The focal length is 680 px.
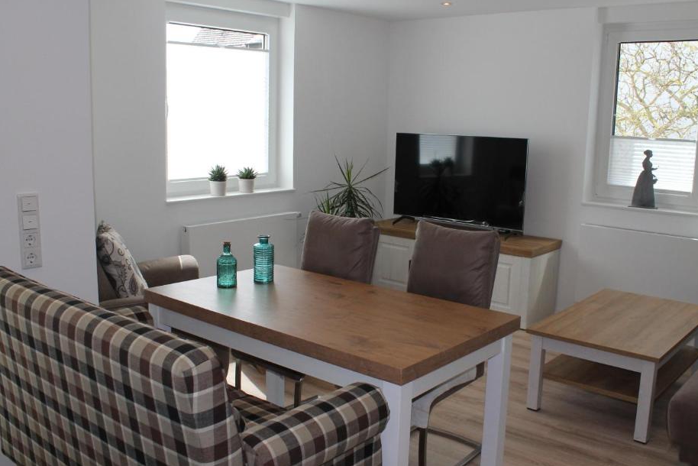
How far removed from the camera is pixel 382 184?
665 centimetres

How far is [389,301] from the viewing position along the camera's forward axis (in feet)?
9.50

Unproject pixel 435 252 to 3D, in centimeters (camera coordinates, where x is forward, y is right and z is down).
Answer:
(322, 41, 9)

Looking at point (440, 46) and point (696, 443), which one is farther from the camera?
point (440, 46)

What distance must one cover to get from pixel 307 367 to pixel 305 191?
3.55 metres

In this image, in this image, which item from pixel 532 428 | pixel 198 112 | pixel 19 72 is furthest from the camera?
pixel 198 112

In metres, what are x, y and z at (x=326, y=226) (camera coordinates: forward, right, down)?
(3.55, -0.12, -0.03)

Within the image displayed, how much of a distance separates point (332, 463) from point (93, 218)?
53.6 inches

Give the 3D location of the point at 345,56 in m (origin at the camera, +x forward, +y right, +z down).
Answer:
(6.00, -0.03, -1.56)

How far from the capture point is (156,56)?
4658 millimetres

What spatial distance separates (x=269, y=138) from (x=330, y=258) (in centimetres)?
251

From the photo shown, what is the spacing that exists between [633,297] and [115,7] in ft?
12.7

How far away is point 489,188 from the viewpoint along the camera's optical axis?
18.2 ft

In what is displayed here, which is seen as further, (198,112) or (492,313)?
(198,112)

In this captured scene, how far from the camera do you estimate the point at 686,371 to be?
432cm

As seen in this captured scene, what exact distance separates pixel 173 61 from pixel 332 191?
1.83 m

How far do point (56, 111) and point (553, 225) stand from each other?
4.19 meters

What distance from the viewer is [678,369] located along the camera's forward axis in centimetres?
397

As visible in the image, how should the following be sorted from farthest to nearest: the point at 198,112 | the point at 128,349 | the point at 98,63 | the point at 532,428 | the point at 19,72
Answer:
the point at 198,112 → the point at 98,63 → the point at 532,428 → the point at 19,72 → the point at 128,349

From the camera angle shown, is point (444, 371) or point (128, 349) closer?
point (128, 349)

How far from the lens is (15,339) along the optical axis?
2126mm

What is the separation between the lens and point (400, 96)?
6.45 m

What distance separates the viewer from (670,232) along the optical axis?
509cm
